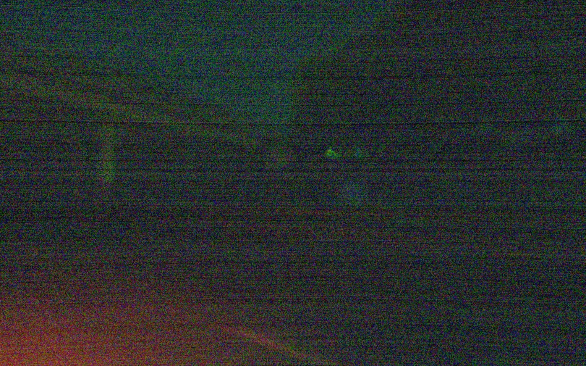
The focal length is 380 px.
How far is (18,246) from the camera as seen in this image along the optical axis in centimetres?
1193

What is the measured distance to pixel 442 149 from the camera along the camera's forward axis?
2610cm

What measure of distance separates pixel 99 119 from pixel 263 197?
23.9 metres

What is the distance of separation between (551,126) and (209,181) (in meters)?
47.3

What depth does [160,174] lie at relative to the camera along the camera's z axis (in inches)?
2337

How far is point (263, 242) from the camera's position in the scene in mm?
10970

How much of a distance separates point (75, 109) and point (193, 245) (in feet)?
44.2

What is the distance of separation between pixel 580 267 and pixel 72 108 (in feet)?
73.0

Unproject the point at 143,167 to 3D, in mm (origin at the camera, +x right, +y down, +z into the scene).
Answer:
(-19601, -1942, 50448)

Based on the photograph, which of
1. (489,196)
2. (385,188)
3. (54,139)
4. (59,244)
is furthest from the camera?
(385,188)

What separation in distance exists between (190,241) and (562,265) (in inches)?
392

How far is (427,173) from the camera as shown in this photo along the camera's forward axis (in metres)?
28.9

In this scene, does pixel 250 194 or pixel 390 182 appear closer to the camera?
pixel 390 182

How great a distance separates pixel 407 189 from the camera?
29.8 m

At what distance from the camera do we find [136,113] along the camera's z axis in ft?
76.2

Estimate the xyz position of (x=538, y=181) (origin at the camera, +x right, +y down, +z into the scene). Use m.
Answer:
(15.91, -0.08, 24.40)

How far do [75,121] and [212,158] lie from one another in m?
18.3

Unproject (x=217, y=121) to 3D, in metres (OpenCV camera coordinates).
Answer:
(-5.53, -4.38, 28.18)

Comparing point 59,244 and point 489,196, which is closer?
point 59,244

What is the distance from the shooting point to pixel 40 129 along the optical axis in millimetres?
24778

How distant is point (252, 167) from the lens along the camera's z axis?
5023 centimetres

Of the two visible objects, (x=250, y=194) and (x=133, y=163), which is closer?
(x=133, y=163)

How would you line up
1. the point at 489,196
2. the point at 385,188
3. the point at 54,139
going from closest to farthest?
the point at 489,196
the point at 54,139
the point at 385,188
